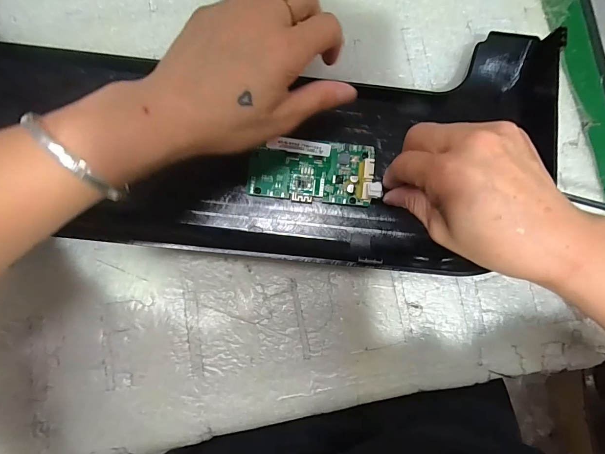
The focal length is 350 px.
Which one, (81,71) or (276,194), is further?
(81,71)

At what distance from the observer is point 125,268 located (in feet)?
0.88

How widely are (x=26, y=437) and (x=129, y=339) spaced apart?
9.3 cm

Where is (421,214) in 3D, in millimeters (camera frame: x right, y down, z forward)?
(79, -9, 227)

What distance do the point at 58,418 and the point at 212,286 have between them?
0.14 m

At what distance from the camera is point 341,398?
0.829ft

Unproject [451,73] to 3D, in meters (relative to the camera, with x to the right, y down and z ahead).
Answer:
(0.124, -0.127, 0.282)

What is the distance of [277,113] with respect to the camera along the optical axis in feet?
0.67

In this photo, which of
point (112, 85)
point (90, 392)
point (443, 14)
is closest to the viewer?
point (112, 85)

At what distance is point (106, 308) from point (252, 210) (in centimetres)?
12.9

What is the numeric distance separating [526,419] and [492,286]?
0.80m

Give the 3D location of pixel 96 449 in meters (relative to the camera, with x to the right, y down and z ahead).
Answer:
(-0.144, 0.156, 0.251)

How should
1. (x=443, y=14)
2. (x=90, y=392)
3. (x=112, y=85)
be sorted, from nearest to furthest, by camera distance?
(x=112, y=85), (x=90, y=392), (x=443, y=14)

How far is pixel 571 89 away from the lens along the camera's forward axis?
281 mm

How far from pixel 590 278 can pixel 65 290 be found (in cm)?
33.7

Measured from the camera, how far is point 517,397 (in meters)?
0.85

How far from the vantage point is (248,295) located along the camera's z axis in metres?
0.26

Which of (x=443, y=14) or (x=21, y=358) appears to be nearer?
(x=21, y=358)

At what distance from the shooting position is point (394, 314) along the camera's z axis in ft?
0.85

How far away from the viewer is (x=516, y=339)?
0.25 meters

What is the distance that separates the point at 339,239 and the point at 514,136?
0.13m

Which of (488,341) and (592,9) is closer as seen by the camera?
(488,341)

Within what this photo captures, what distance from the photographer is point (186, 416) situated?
0.25 meters
